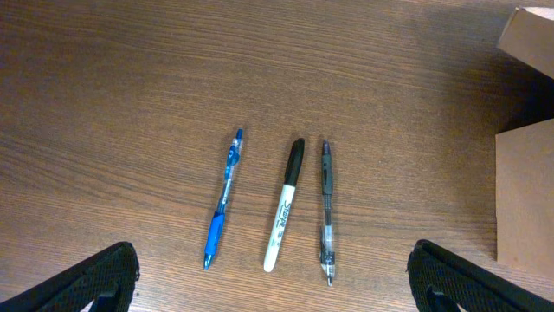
From the tips of the fingers, how far forward along the approach axis is the blue pen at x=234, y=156? I need it in centimeters.
Answer: 18.7
how far till the fingertips are even with the white marker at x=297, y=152
I need it in centimeters.
Answer: 19.0
Compute the lateral displacement of the white marker from the center of the fingertips. I need it in centimeters. Count left as positive.
Answer: -2.0
